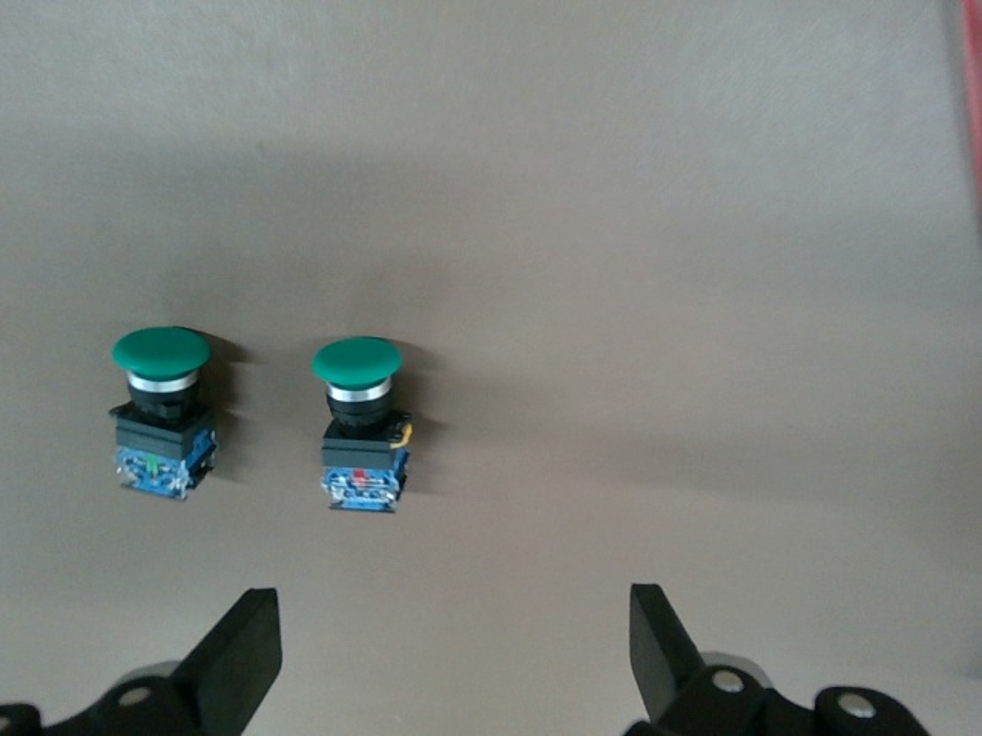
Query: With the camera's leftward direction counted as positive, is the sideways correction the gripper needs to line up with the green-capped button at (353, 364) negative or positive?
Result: positive
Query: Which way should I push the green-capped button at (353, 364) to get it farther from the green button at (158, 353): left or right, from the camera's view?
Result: right
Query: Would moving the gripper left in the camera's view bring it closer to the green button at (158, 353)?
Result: yes
